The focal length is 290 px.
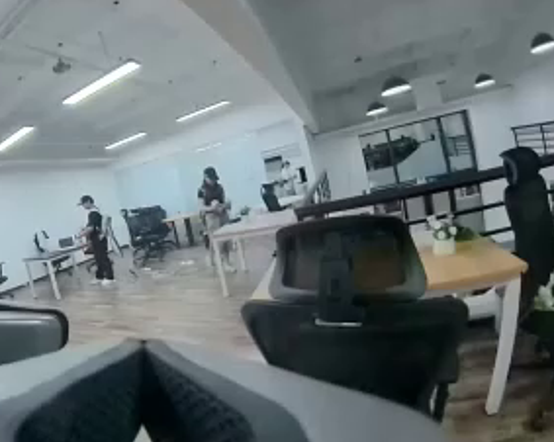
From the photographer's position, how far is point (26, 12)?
163.2cm

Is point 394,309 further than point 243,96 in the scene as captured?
No

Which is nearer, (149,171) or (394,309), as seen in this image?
(394,309)

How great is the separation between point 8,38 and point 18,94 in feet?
5.84

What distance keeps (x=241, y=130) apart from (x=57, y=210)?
4.03 m

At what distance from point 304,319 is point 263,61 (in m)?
2.08

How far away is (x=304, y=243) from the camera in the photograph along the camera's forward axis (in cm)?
72.1

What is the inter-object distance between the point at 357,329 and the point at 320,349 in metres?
0.12

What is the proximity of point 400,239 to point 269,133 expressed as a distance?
5.62 metres

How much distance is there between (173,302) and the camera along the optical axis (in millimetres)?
3494

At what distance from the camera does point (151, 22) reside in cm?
300.8

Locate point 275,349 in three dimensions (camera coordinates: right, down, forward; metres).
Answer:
(0.010, 0.337, 0.790)

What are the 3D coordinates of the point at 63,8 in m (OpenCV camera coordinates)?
(-1.984, -2.258, 2.028)

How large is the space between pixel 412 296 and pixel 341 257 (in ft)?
0.55

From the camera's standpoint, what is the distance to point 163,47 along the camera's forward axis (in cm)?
372.8

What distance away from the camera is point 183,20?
323.5 cm

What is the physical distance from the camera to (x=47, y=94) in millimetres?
3477

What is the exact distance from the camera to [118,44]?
314.0cm

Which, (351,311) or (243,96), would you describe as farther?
(243,96)

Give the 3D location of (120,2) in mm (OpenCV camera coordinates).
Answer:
(-1483, -2417, 2395)

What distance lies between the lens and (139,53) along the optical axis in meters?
3.63
